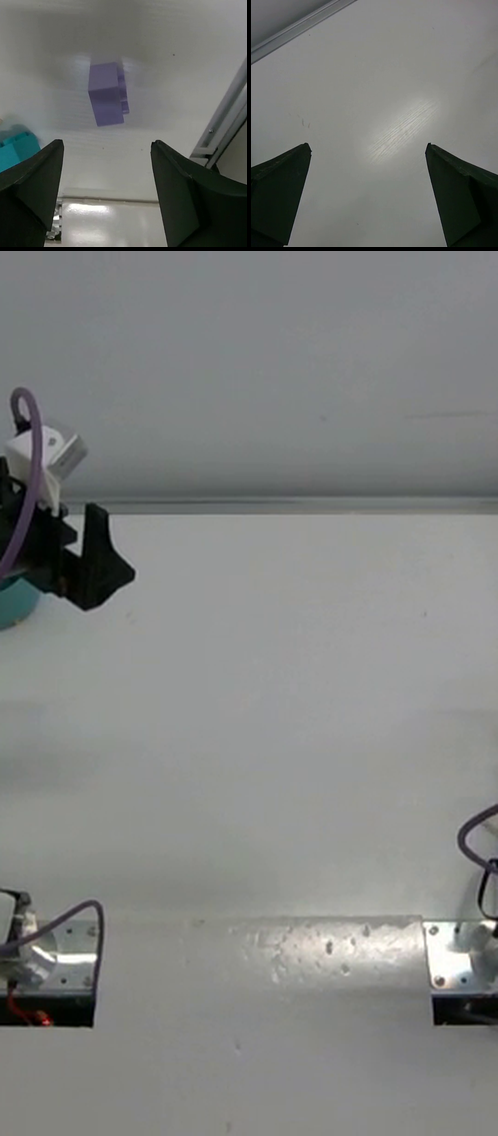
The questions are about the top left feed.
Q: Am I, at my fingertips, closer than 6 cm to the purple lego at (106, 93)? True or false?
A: true
